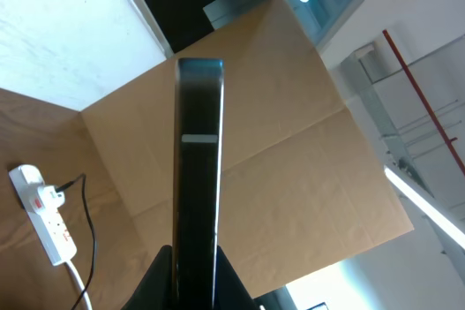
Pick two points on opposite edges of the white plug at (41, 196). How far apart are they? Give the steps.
Real span ≈ 21.0 cm
Edge pixels: (26, 164), (71, 257)
Apparent span = sqrt((71 - 26)^2 + (257 - 164)^2) = 103 px
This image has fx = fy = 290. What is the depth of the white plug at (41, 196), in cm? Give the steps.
Depth = focal length * real span / apparent span = 290 * 21.0 / 103 = 59.1 cm
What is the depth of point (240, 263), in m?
0.948
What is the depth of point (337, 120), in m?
0.892
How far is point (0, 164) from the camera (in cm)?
55.5
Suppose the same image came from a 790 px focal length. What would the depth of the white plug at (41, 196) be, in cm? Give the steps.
Depth = focal length * real span / apparent span = 790 * 21.0 / 103 = 161.1 cm
